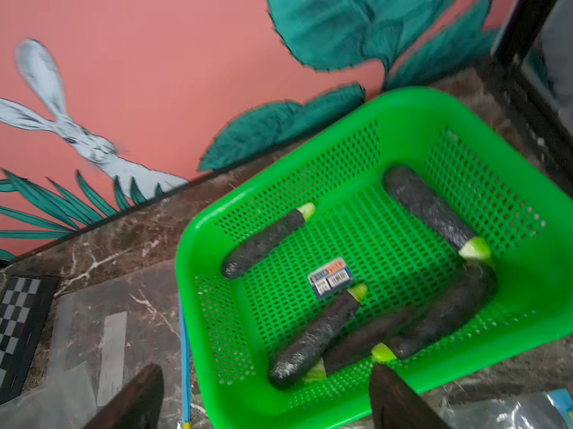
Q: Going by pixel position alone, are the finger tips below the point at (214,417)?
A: No.
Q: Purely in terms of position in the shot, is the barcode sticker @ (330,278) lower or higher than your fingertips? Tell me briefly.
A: The barcode sticker @ (330,278) is higher in the shot.
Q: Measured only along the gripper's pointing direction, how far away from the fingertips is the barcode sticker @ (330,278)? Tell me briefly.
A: About 22.3 cm along the axis.
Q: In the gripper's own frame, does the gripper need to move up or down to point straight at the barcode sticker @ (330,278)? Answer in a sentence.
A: Go down.
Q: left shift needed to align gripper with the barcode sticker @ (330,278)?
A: no
